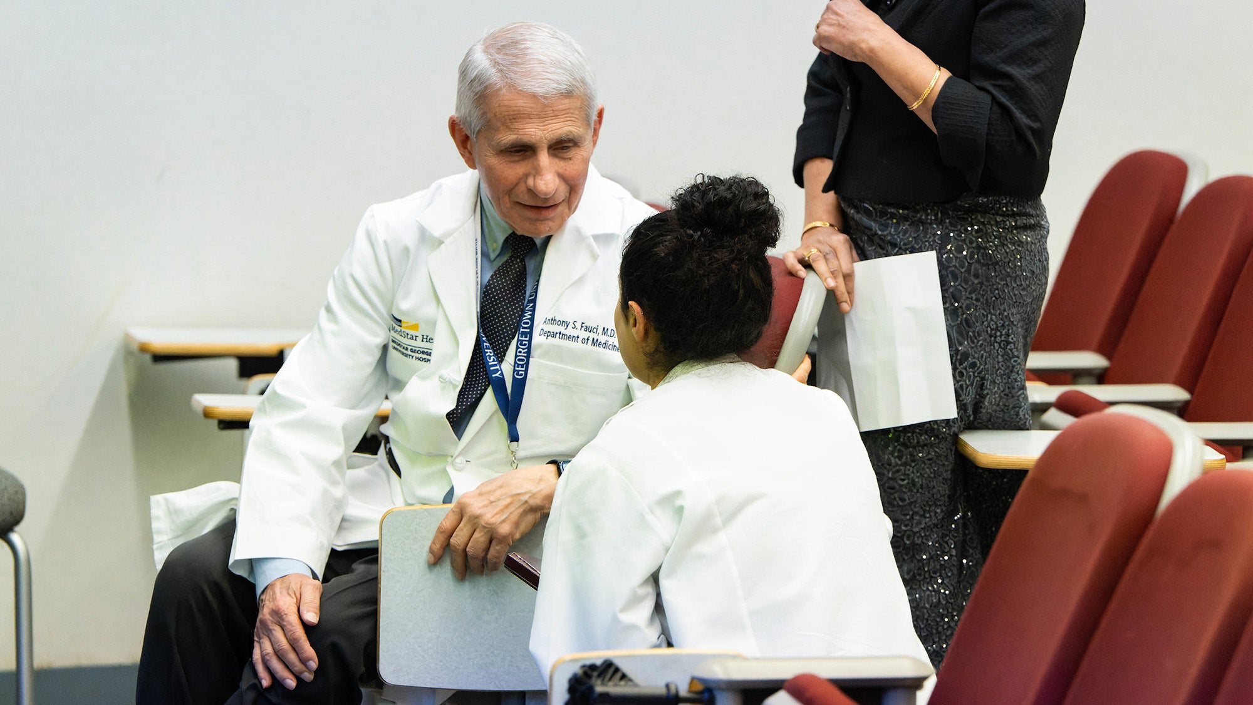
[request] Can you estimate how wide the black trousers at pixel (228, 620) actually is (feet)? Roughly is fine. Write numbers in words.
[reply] one foot
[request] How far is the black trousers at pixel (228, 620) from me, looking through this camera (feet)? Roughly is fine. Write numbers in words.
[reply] nine feet
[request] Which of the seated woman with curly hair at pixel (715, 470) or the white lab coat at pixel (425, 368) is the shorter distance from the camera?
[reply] the seated woman with curly hair
